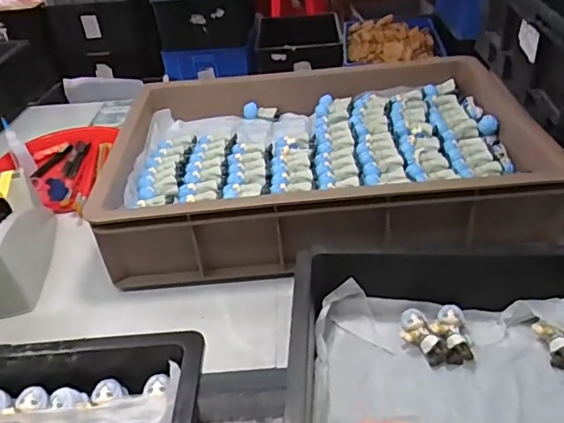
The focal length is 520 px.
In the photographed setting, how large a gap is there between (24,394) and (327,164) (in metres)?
0.453

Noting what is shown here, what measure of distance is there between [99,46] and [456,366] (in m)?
2.047

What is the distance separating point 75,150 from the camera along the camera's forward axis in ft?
3.094

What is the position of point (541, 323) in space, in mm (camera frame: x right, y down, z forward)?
(262, 114, 522)

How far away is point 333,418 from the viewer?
47.7cm

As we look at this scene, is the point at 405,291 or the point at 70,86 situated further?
the point at 70,86

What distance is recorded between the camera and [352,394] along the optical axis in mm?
500

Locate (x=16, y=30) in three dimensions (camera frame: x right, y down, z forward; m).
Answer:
(-1.081, -0.736, 2.169)

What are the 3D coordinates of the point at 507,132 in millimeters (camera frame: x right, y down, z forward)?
(306, -106, 704)

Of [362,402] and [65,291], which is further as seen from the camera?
[65,291]

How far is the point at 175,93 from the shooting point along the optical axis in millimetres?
897

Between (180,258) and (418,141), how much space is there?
0.370 m

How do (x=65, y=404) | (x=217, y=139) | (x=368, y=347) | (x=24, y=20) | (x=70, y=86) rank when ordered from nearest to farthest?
(x=65, y=404) < (x=368, y=347) < (x=217, y=139) < (x=70, y=86) < (x=24, y=20)

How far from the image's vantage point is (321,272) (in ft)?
1.817

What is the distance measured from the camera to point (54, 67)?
220.3 centimetres

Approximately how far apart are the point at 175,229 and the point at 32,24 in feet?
6.299

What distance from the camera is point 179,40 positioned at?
2061 mm

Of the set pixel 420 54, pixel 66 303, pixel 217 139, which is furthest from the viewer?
pixel 420 54

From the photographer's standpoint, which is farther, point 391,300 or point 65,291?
point 65,291

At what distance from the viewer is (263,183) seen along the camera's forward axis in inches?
27.21

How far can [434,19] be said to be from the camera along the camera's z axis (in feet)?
6.338

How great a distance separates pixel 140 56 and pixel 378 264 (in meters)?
1.866

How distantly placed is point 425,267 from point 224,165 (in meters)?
0.309
